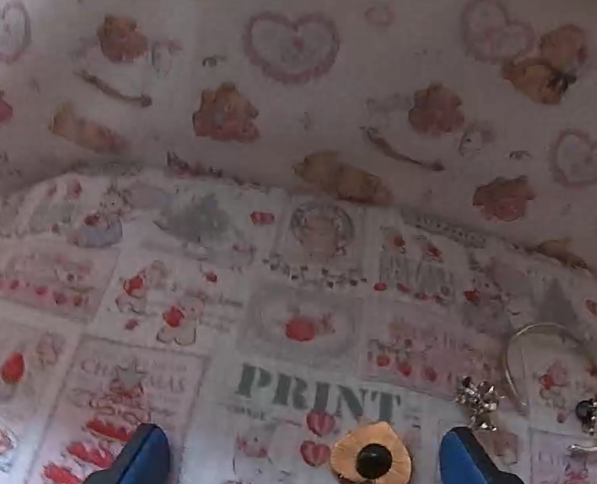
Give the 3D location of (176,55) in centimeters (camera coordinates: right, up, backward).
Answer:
(-4.9, 7.8, -15.2)

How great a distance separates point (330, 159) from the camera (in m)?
0.18

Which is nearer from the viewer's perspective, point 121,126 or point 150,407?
point 150,407

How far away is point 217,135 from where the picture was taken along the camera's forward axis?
179mm

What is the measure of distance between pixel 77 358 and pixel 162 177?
9.8 centimetres

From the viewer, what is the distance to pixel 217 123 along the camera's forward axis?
174 millimetres

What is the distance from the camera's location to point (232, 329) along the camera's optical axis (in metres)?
0.14

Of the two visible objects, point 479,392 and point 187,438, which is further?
point 479,392

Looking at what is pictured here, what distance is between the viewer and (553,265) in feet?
0.62

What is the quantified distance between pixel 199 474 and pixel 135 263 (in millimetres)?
88

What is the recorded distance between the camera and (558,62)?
123 mm

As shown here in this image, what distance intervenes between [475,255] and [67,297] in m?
0.18

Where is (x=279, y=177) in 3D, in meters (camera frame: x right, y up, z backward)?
(-0.009, 0.030, -0.192)

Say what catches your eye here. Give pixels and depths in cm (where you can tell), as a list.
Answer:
- sparkly earring (479, 402): 13.1 cm
- heart-shaped gold earring (371, 460): 10.7 cm
- open silver bangle (561, 385)

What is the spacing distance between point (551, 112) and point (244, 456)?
171mm

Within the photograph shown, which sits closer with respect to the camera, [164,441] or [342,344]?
[164,441]

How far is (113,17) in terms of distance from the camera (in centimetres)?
13.9

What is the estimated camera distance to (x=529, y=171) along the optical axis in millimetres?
163
